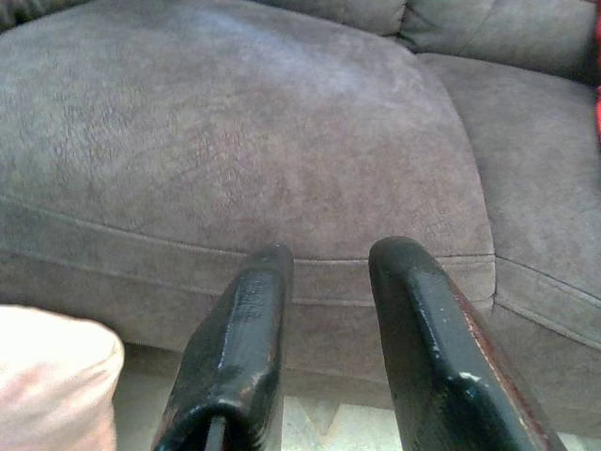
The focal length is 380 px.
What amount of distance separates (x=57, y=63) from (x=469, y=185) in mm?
369

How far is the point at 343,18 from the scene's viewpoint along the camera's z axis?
2.065 feet

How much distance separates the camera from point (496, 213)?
0.345m

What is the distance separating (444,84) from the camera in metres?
0.510

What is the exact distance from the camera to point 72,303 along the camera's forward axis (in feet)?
1.007

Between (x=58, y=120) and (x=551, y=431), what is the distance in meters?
0.324

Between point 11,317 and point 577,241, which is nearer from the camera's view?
point 11,317

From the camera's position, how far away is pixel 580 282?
12.85 inches

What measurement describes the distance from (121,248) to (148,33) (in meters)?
0.222

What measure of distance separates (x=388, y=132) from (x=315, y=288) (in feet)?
0.513

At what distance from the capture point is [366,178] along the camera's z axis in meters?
0.311

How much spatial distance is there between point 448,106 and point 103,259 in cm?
38.9

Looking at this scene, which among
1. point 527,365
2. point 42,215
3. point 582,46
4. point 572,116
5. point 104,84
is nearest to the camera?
point 42,215

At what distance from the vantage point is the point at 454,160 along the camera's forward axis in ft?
1.181

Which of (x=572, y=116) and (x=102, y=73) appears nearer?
(x=102, y=73)

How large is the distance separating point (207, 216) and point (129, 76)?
5.52 inches

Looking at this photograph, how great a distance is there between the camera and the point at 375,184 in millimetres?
312

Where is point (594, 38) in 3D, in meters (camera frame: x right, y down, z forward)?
(0.501, -0.302, 0.643)

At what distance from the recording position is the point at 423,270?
0.245 feet

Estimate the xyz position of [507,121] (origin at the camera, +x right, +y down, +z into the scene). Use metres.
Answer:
(0.242, -0.111, 0.439)

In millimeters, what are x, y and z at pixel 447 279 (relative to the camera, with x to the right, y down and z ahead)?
(29, 12, 74)

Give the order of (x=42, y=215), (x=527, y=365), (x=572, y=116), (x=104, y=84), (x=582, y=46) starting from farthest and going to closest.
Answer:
1. (x=582, y=46)
2. (x=572, y=116)
3. (x=527, y=365)
4. (x=104, y=84)
5. (x=42, y=215)
